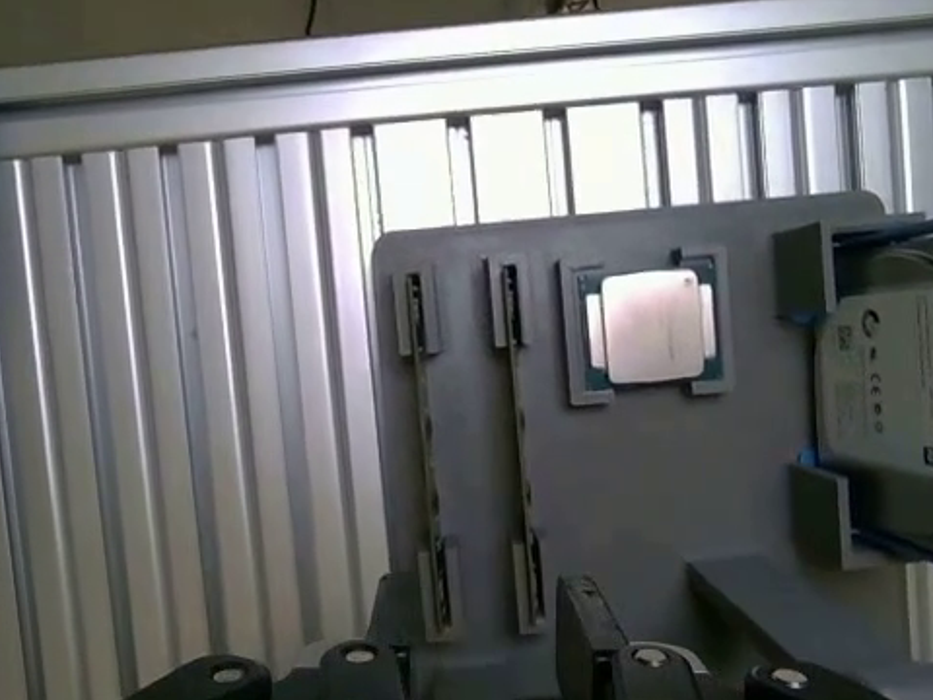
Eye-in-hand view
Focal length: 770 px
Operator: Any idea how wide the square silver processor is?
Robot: Around 4.8 cm.
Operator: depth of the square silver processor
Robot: Around 29.4 cm.
